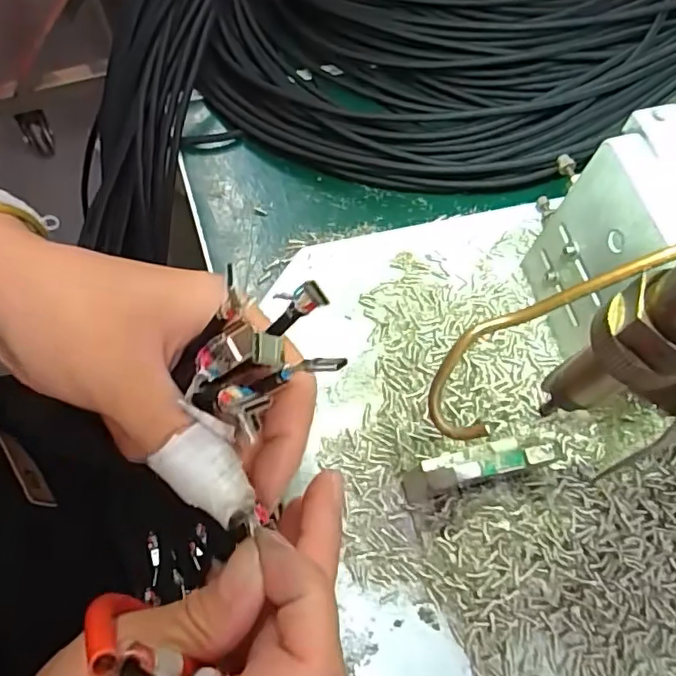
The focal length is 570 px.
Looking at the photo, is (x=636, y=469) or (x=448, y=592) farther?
(x=636, y=469)

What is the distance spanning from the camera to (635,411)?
16.0 cm

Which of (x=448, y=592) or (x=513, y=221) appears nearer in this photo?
(x=448, y=592)

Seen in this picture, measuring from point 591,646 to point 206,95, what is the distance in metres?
0.314

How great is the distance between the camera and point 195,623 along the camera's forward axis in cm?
15.3

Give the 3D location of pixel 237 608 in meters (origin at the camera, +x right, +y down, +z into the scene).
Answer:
(-0.027, 0.073, 0.154)

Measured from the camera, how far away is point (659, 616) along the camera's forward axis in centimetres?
21.3

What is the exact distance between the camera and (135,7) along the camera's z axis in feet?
3.169

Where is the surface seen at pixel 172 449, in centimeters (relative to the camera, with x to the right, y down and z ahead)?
(-4.7, 3.2, 16.3)

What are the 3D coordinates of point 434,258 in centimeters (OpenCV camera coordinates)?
(4.6, -3.8, 27.1)

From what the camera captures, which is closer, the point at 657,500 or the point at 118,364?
the point at 118,364

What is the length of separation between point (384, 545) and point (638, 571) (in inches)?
3.81

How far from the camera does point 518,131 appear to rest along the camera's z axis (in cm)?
33.7

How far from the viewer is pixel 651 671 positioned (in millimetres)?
207

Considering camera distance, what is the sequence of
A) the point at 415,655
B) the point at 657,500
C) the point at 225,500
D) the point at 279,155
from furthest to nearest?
the point at 279,155 > the point at 657,500 > the point at 415,655 > the point at 225,500

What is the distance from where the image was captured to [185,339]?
17.9 cm

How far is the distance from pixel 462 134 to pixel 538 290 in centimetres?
12.9

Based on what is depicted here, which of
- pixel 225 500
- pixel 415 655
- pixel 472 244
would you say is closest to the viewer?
pixel 225 500

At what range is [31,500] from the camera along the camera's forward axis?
32.4 centimetres

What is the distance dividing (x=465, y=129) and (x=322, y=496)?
0.252 m

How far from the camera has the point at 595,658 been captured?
20.7 cm

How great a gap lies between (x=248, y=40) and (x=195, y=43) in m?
0.030

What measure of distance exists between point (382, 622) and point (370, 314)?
124 millimetres
